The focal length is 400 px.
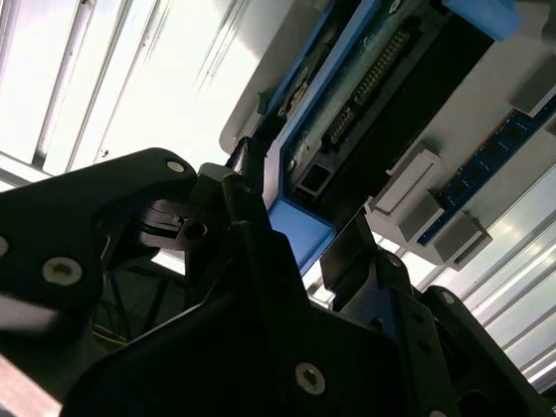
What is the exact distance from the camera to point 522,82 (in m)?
0.248

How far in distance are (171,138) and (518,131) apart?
22.7 cm

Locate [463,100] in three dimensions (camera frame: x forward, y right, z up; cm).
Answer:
(25.4, 11.9, 7.0)

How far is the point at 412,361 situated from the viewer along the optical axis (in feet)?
0.258

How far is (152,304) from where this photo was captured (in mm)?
1358

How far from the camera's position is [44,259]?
0.205 feet

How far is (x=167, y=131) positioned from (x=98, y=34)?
7.3 cm

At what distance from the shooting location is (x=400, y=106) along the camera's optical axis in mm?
107

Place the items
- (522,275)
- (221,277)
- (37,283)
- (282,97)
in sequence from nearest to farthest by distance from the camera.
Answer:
(37,283), (221,277), (282,97), (522,275)

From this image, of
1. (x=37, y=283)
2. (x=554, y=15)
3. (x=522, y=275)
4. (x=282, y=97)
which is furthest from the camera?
(x=522, y=275)

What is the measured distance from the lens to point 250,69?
25.3 centimetres

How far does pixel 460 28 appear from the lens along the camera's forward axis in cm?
9.6

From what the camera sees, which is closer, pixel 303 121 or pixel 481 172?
pixel 303 121

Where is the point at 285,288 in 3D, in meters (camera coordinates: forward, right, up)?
(0.080, 0.002, -0.016)

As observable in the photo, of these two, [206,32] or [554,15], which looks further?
[206,32]

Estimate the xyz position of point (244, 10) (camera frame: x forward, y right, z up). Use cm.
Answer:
(23.6, -2.0, 11.9)

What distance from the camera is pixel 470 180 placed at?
0.867 feet

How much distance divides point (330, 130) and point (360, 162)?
0.013m

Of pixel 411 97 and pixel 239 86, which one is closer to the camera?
pixel 411 97

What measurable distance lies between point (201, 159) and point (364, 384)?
232 mm

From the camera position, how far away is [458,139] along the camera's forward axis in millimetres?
268

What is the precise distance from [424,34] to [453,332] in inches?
3.08

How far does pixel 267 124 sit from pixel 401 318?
13.8cm
